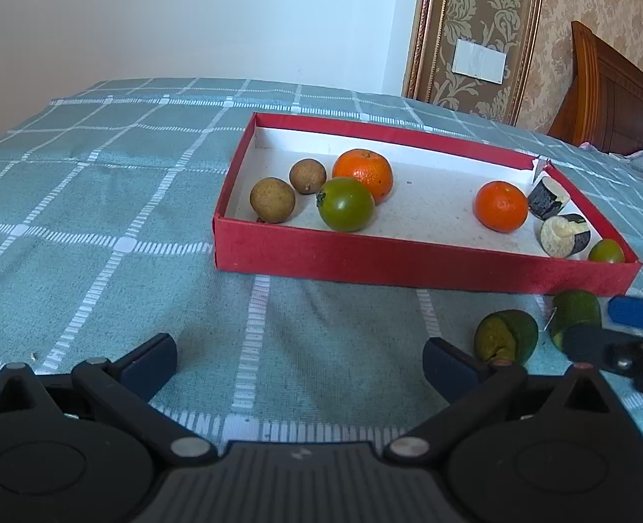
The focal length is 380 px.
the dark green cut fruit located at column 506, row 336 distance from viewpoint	0.157 meters.
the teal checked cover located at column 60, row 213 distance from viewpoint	0.221 meters.
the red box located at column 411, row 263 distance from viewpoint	0.195 meters.
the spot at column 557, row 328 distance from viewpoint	0.182 meters.
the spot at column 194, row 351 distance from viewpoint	0.157 meters.
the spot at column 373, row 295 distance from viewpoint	0.202 meters.
